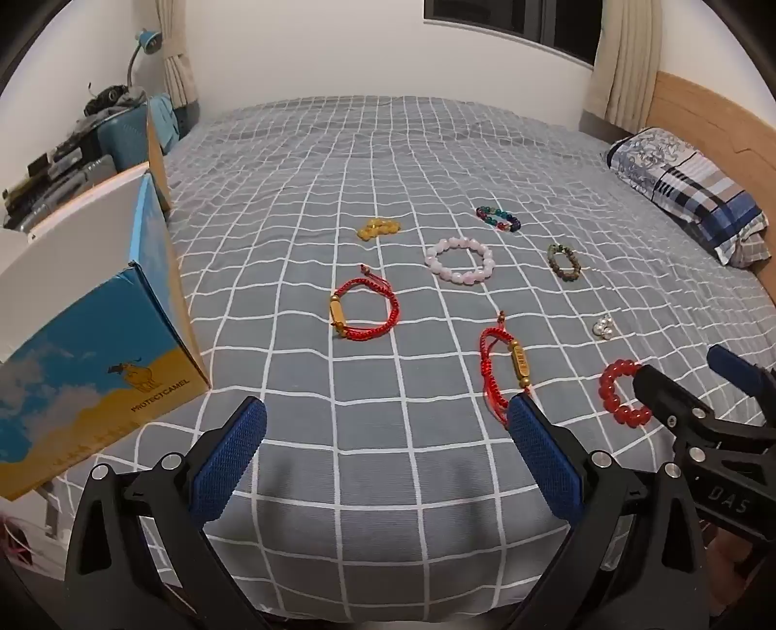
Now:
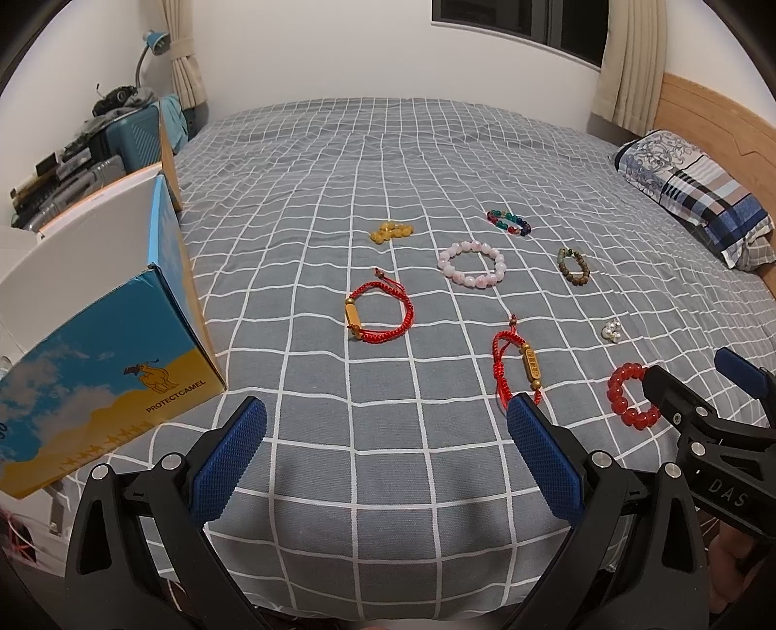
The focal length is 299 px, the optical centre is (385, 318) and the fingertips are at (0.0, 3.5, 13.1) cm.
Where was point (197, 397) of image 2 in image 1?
[181, 396]
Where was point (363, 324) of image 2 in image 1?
[348, 321]
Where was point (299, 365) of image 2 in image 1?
[282, 363]
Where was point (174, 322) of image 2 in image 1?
[156, 320]
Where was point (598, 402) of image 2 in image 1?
[589, 400]
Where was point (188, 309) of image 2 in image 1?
[171, 307]
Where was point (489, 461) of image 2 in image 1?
[476, 460]
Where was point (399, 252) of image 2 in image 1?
[386, 248]
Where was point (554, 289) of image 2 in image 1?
[544, 285]
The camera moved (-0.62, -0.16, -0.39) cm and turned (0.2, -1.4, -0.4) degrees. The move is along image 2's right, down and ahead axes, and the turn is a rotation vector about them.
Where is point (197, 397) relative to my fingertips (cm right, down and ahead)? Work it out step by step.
Match in image 1: (181, 396)
Lens distortion: too large to triangulate
Depth by eye ≈ 18.2 cm
Right of the camera ≈ -13.8 cm
Down from the camera ≈ 5.8 cm
Offset = (right, down, depth) - fingertips = (-13.8, 5.8, 18.2) - (0.0, 3.5, 13.1) = (-13.8, 2.3, 5.1) cm
Between the fingers? no
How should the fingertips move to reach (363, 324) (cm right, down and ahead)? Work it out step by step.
Match in image 1: (348, 321)
Lens distortion: small
With the camera's turn undone = (348, 321) rotated by (-0.2, 1.4, 0.4) degrees = (355, 322)
Shift in x = 355 - 363 = -8 px, too small to triangulate
Depth by eye ≈ 25.1 cm
Right of the camera = (x - centre x) · depth / focal length = (363 - 385) · 25.1 / 299 = -1.8 cm
Down from the camera = (y - centre y) · depth / focal length = (324 - 318) · 25.1 / 299 = 0.5 cm
Offset = (right, down, depth) - fingertips = (-1.8, 0.5, 25.1) - (0.0, 3.5, 13.1) = (-1.8, -3.0, 12.0) cm
Between the fingers? no
